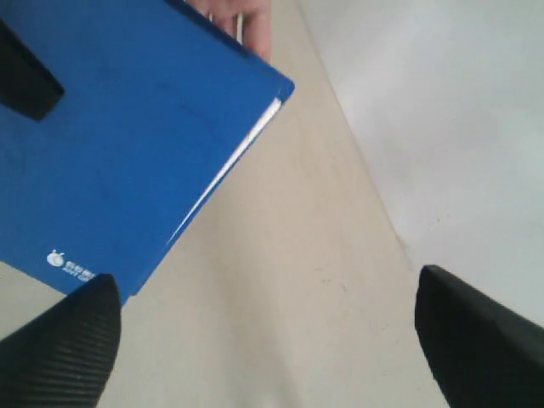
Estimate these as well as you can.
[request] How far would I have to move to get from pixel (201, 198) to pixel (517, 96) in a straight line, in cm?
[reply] 37.7 centimetres
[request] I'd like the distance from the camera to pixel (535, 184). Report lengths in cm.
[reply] 41.4 centimetres
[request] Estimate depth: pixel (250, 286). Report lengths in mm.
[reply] 418 millimetres
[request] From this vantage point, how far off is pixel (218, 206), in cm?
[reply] 42.9 centimetres
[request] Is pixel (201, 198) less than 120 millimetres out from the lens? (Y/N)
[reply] N
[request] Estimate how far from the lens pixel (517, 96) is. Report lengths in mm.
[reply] 413 millimetres
